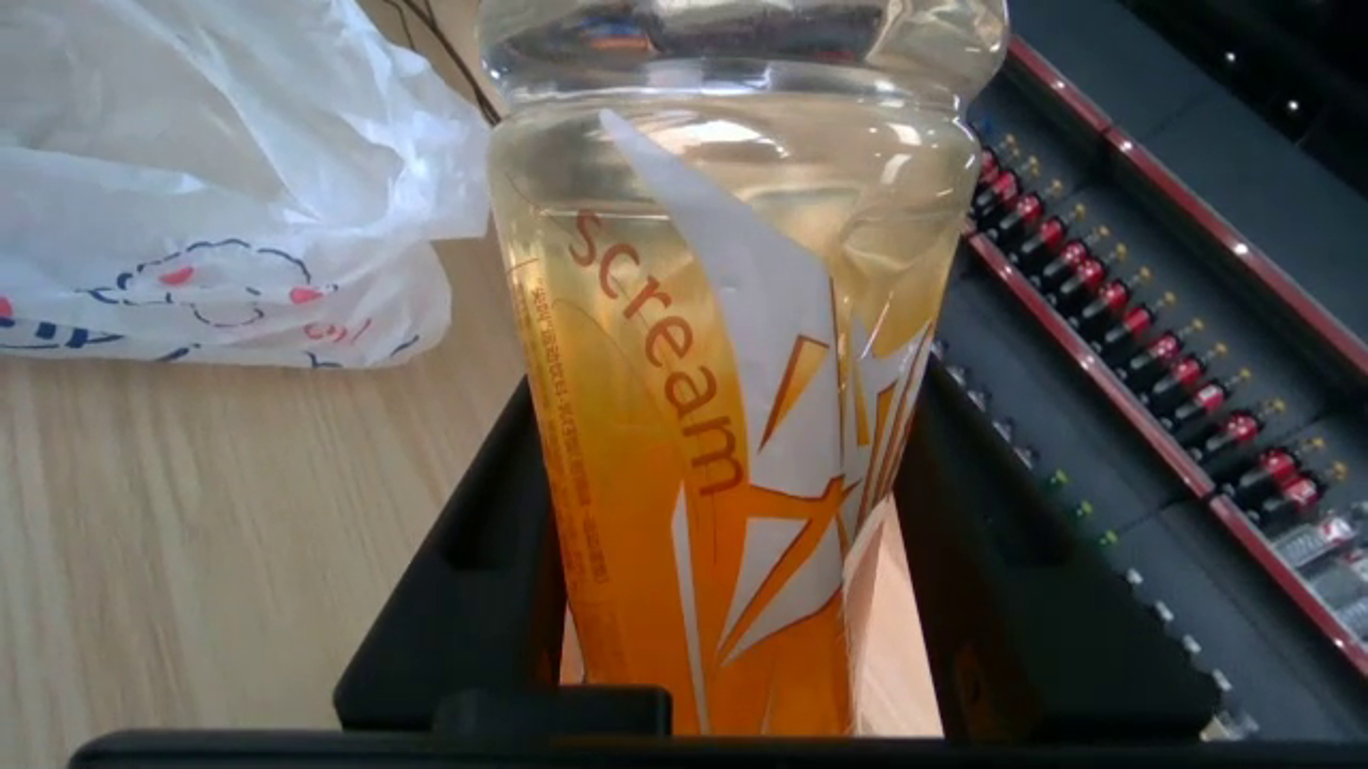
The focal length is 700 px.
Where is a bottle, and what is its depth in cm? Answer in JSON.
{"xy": [1170, 391], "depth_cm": 150.5}
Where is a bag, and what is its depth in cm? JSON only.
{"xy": [244, 148], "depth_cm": 28.9}
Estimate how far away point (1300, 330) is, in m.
1.40
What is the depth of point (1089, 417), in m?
1.66
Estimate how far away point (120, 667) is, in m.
0.16
